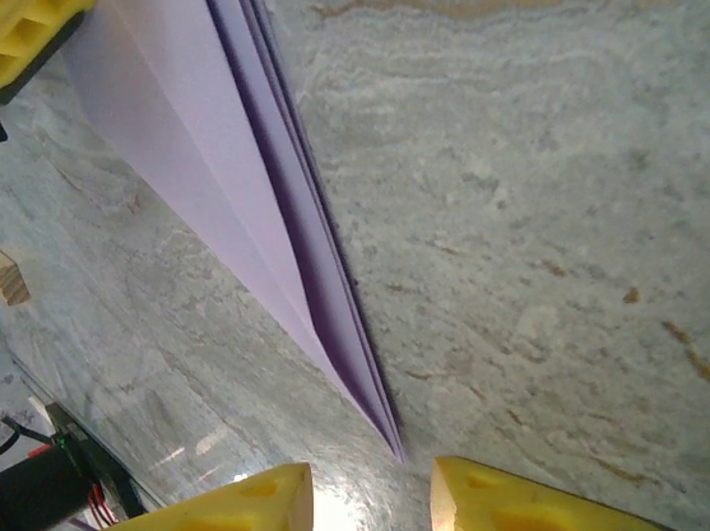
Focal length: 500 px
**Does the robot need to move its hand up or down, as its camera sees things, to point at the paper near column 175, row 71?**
Up

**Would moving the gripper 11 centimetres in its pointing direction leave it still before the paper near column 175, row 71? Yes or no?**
No

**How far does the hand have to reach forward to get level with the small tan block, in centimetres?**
24.9 centimetres

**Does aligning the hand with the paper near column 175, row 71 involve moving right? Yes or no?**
No

